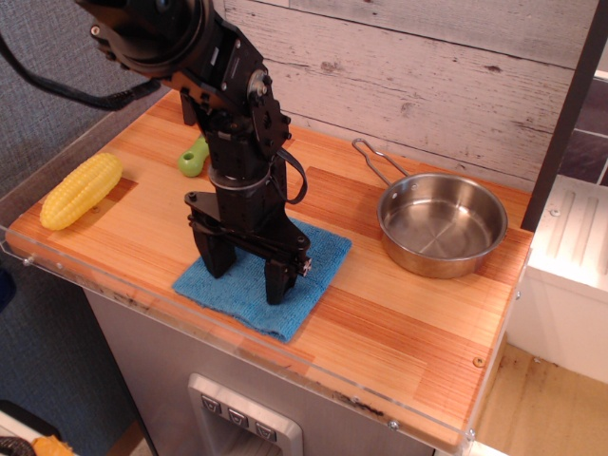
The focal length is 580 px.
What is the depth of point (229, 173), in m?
0.36
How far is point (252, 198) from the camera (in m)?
0.37
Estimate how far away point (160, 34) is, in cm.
23.3
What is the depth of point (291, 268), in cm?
40.2
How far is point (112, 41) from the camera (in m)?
0.26
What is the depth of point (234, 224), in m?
0.39
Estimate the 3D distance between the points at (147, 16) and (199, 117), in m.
0.13
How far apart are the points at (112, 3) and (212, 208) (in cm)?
20.9
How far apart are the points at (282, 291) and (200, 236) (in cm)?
7.2
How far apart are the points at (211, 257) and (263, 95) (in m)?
0.15
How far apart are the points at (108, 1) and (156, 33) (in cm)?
2.4
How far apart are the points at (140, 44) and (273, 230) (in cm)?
17.7
